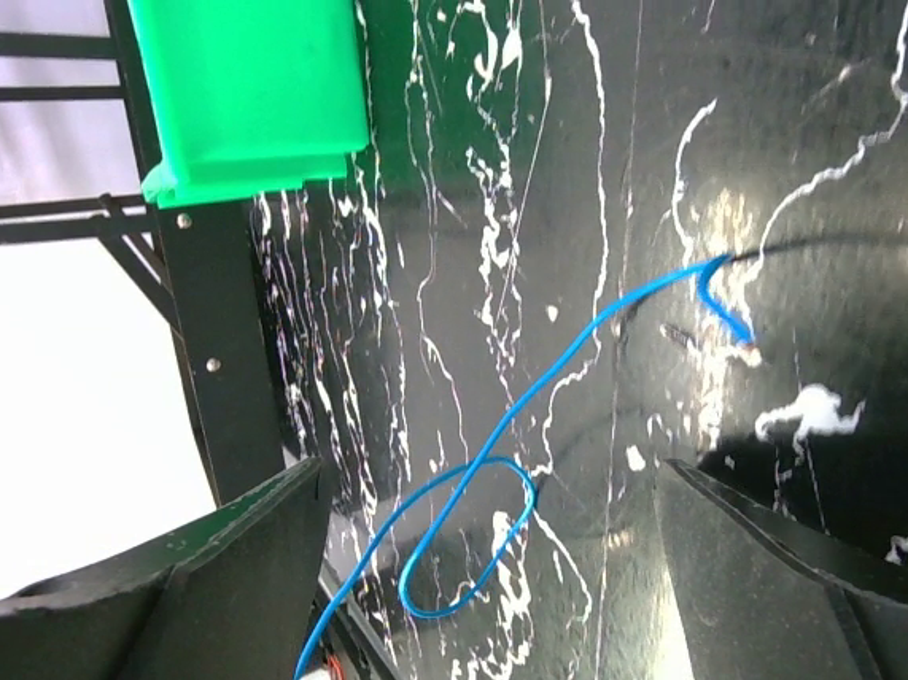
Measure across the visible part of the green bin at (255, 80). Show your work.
True span: about 7.8 cm
Edges: (154, 103), (361, 89)
Span in pixels = sqrt((361 - 154)^2 + (103 - 89)^2) = 207 px
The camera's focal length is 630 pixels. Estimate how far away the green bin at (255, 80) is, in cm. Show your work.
Distance from the camera = focal length * true span / span in pixels = 630 * 7.8 / 207 = 23.7 cm
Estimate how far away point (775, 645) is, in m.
0.084
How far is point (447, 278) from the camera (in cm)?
23.3
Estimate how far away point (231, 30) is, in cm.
21.6
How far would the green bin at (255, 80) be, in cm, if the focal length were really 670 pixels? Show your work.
Distance from the camera = focal length * true span / span in pixels = 670 * 7.8 / 207 = 25.2 cm
